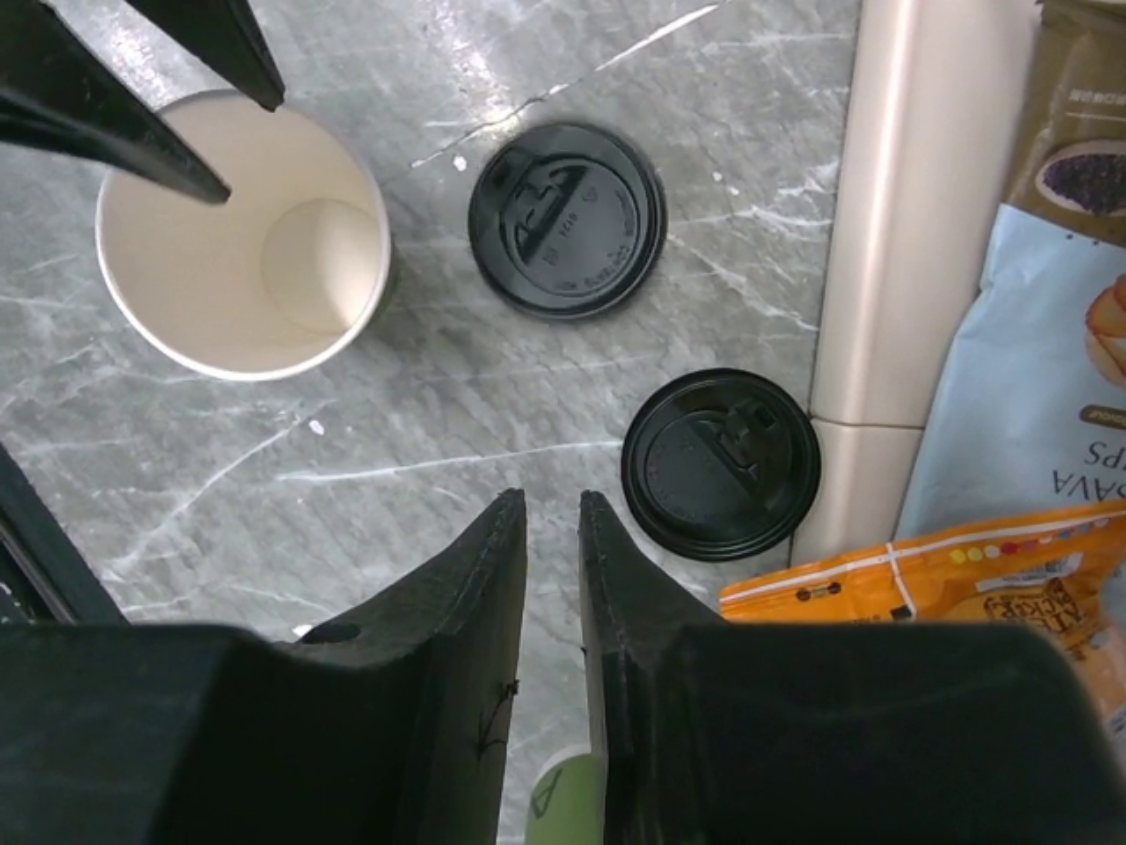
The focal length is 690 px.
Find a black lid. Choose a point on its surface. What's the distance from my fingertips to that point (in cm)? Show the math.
Where the fingertips would meet: pixel (551, 504), depth ~ 14.9 cm
Black lid: pixel (567, 217), depth ~ 31.1 cm
Forward = object depth - fingertip depth = 31.1 - 14.9 = 16.2 cm
Right of the fingertips ~ 0.1 cm
Down from the fingertips ~ -10.9 cm
Distance = sqrt(forward**2 + right**2 + down**2) = sqrt(16.2**2 + 0.1**2 + (-10.9)**2) = 19.5 cm
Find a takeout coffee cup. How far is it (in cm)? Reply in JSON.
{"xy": [229, 264], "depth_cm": 28.2}
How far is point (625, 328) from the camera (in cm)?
33.9
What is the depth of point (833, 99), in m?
0.328
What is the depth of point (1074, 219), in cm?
28.6
